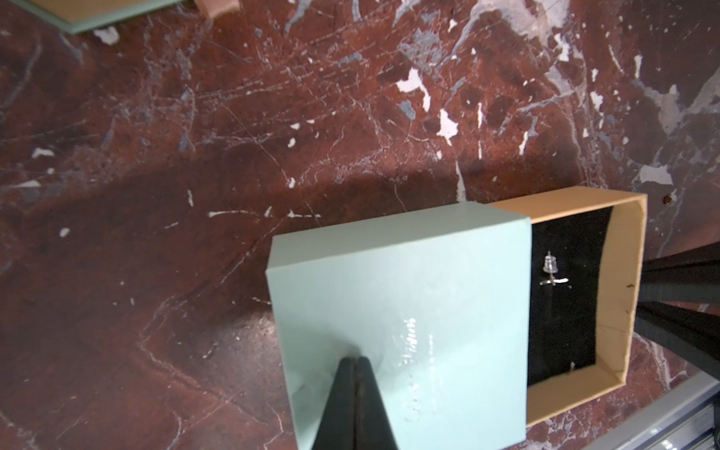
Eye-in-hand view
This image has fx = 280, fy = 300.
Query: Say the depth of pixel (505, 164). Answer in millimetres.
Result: 134 millimetres.
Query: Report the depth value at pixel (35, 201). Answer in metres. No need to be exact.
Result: 0.09 metres.
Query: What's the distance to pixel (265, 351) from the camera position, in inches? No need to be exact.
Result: 5 inches.
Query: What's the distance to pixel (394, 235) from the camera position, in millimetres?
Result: 98 millimetres.
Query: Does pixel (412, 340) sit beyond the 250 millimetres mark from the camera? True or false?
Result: False.
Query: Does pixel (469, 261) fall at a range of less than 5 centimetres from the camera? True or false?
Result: False.
